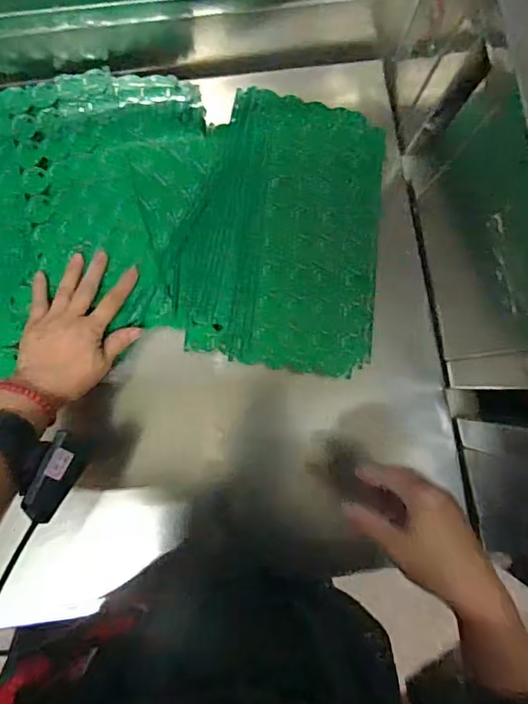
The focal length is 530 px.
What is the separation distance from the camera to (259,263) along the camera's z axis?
0.57 meters

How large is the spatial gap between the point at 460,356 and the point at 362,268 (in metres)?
0.15

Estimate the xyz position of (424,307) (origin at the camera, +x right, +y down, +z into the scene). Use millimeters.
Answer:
(188, -57, 623)

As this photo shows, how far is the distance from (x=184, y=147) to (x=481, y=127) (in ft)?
1.04

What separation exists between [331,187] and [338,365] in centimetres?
19.7

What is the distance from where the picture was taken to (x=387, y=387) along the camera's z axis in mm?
662

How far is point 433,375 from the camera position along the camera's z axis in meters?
0.62

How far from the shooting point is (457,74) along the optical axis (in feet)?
1.50

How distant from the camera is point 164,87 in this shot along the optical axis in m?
0.59

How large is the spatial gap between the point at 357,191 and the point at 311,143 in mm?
76

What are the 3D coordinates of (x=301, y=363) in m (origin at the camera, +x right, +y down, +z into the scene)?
(0.040, 0.008, 0.564)

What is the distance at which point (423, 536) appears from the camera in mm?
410

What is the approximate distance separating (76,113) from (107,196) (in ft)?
0.35

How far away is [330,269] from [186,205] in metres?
0.17

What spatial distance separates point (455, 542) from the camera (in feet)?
1.34

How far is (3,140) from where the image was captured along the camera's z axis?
577 mm

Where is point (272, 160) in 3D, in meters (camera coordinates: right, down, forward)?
(0.010, -0.218, 0.576)

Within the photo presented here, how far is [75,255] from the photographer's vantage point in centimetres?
55.9
